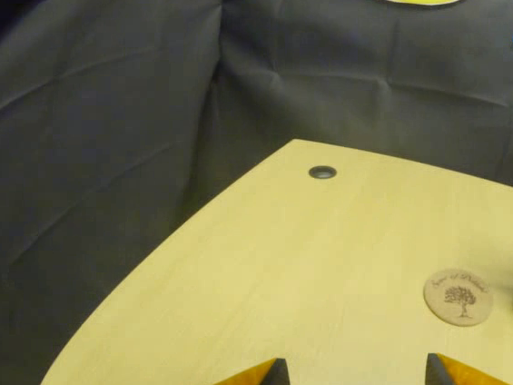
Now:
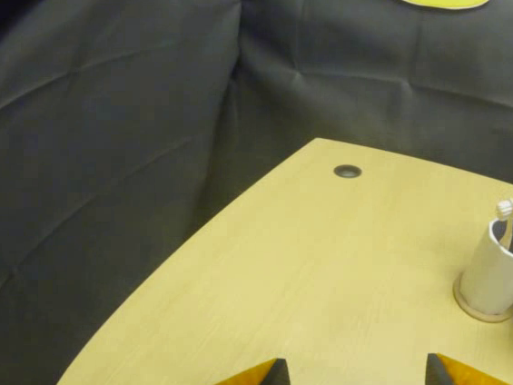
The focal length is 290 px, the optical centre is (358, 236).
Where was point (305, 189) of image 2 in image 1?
[280, 191]
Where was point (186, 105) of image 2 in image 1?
[164, 108]
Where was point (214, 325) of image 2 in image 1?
[197, 331]
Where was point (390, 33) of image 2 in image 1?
[369, 32]
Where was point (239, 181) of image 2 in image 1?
[218, 184]
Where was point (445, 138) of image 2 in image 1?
[424, 136]
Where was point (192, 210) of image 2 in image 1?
[172, 214]
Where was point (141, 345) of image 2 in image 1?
[125, 353]
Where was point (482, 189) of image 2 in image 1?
[460, 187]
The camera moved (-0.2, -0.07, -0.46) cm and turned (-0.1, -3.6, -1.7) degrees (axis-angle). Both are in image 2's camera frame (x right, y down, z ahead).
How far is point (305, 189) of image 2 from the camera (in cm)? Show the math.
In image 1: (280, 191)
Lens distortion: too large to triangulate
Estimated depth ≈ 56.7 cm
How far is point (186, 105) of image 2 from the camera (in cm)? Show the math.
In image 1: (164, 108)
Lens distortion: too large to triangulate
Estimated depth ≈ 67.3 cm
